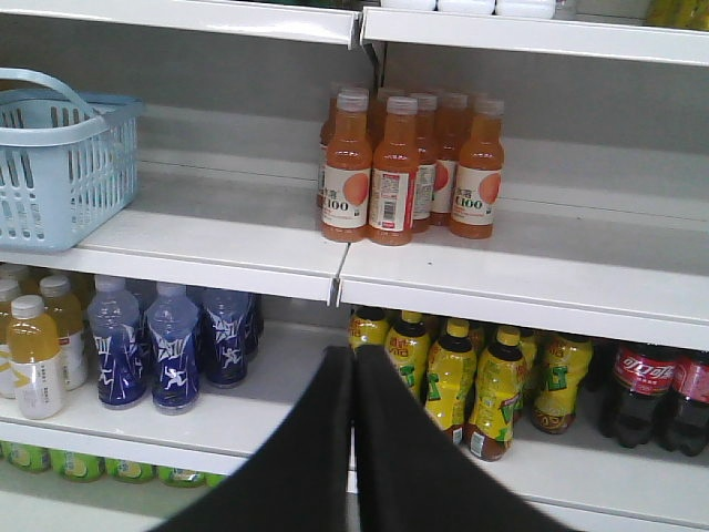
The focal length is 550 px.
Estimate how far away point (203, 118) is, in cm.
96.7
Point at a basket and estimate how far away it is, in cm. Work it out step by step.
Pixel: (68, 143)
Edges: (72, 89), (72, 246)
Size in pixels = 246 - 89 = 157 px
True size ≈ 18.7 cm
Depth = focal length × true size / size in pixels = 550 × 18.7 / 157 = 65.5 cm
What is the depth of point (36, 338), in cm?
77.8
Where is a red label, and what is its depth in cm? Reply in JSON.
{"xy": [644, 376], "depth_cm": 80.3}
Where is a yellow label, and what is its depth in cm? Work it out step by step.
Pixel: (451, 370)
Edges: (427, 383), (468, 391)
Size in pixels = √((468 - 427)² + (391 - 383)²) = 42 px
True size ≈ 5.7 cm
Depth = focal length × true size / size in pixels = 550 × 5.7 / 42 = 74.6 cm
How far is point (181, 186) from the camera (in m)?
0.931
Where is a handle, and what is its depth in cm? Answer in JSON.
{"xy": [20, 74], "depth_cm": 58.0}
